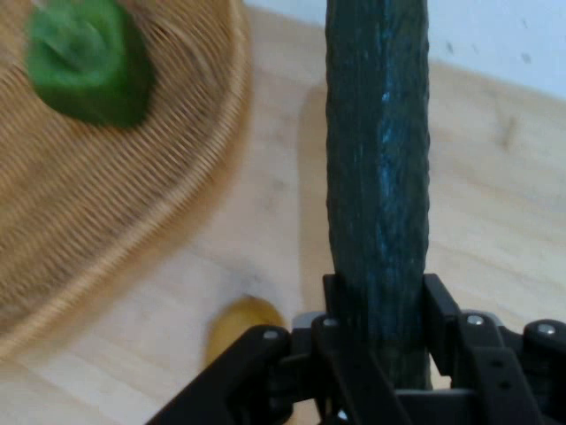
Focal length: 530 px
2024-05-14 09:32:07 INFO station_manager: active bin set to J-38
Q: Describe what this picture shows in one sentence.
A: A black gripper holds a long dark green cucumber over a light wooden surface, with a green bell pepper in a woven basket and a yellow-orange object partly hidden behind the gripper.
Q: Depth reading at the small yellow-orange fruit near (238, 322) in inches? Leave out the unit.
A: 12.2
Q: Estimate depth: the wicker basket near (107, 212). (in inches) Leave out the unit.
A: 15.4
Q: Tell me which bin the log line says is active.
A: The active bin is J-38.
